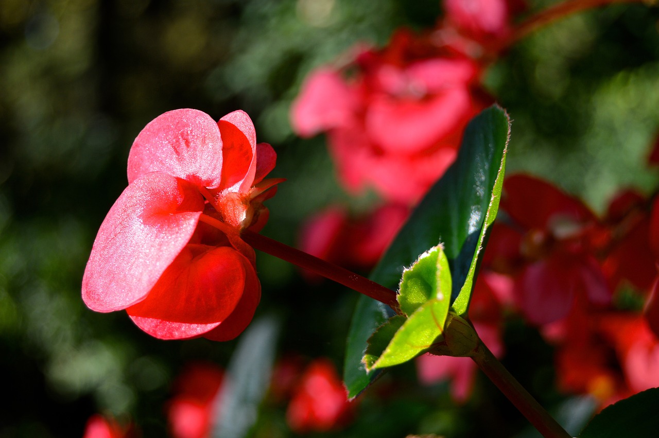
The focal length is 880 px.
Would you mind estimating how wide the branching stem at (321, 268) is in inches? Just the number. 0.1
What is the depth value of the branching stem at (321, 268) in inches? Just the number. 6.4
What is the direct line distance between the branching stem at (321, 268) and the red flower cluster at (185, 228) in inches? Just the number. 1.0
